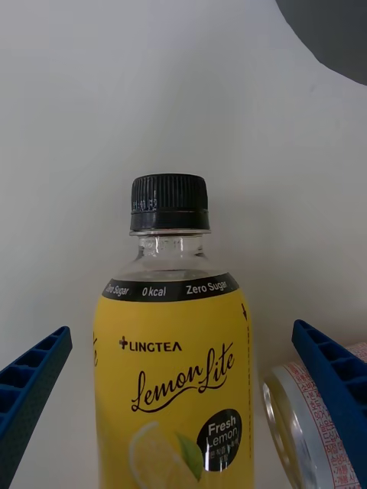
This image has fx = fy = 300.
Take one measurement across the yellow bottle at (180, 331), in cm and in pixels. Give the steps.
Physical size: about 5.6 cm
Endpoints: (94, 332), (250, 331)
Size in the image = sqrt((250 - 94)^2 + (332 - 331)^2) = 156 px
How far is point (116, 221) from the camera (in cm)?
15.2
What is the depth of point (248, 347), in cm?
10.8
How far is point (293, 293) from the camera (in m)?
0.16
